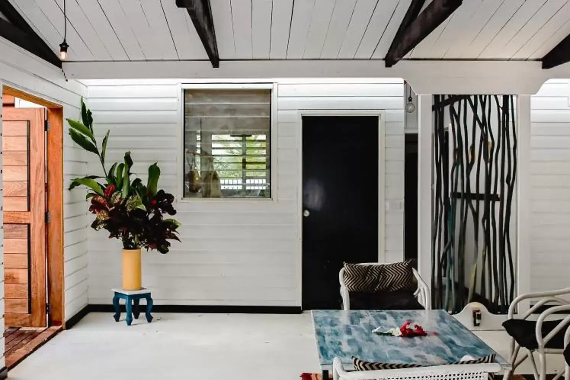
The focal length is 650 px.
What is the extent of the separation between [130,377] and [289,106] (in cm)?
325

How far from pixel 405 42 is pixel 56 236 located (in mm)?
3345

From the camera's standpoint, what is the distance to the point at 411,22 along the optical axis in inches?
196

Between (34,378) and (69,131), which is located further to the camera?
(69,131)

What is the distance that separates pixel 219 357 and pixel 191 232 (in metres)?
1.87

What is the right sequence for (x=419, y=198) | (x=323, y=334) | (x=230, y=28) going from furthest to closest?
1. (x=419, y=198)
2. (x=230, y=28)
3. (x=323, y=334)

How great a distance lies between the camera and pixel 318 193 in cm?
667

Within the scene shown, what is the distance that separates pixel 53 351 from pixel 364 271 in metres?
2.54

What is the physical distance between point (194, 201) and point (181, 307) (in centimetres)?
111

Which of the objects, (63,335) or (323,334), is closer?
(323,334)

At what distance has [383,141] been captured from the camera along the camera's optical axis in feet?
21.8

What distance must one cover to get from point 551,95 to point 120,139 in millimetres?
4454

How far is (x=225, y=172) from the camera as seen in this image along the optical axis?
6.64 metres

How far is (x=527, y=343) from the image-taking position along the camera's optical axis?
168 inches

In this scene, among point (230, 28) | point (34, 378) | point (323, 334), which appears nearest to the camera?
point (323, 334)

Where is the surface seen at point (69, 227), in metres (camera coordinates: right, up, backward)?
(-2.01, -0.35, -5.87)

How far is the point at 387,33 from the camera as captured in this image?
17.6 ft

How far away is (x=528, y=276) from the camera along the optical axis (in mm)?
5956

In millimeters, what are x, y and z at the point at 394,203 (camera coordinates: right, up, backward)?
(1075, -136, -6671)

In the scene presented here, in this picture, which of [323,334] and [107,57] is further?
[107,57]

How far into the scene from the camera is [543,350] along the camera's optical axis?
4145 mm

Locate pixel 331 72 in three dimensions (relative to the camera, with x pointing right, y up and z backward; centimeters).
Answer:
(40, 106, -597)

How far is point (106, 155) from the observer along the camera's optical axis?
21.4 ft
